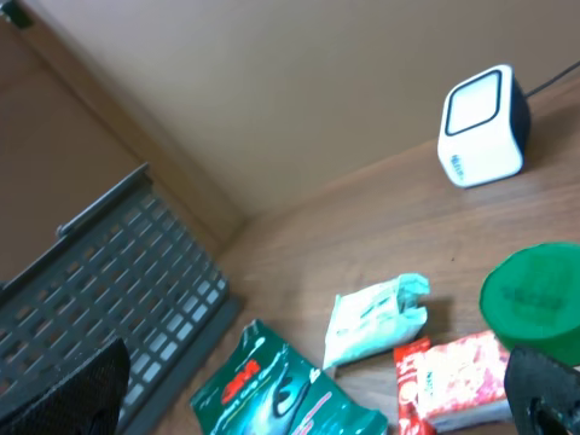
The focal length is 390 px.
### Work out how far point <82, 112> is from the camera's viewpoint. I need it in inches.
40.3 inches

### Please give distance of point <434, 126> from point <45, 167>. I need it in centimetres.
87.0 centimetres

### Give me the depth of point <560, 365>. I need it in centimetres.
7.4 centimetres

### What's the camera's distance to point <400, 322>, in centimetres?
32.3 centimetres

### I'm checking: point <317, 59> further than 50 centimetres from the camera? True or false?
true

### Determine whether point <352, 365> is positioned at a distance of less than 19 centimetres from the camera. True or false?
false

